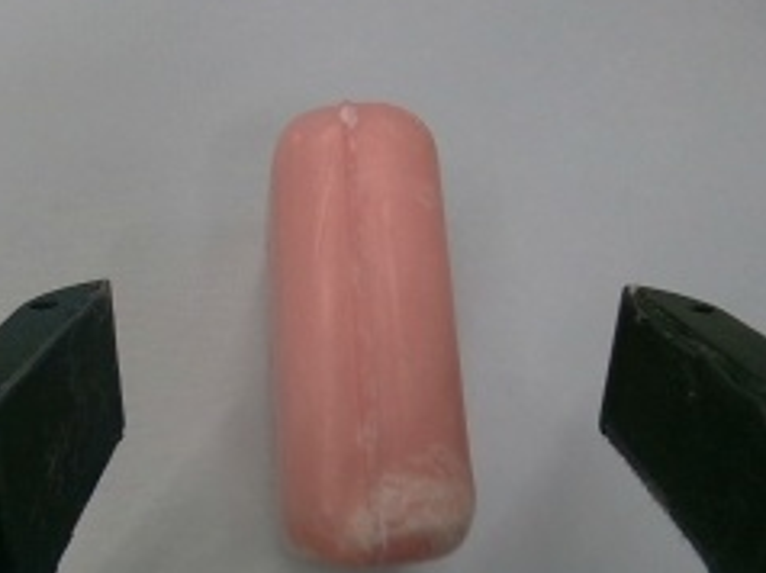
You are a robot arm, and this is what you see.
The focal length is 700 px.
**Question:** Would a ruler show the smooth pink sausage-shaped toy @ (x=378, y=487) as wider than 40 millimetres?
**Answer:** no

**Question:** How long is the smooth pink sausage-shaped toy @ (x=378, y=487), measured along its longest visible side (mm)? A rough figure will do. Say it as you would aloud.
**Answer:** seventy-five millimetres

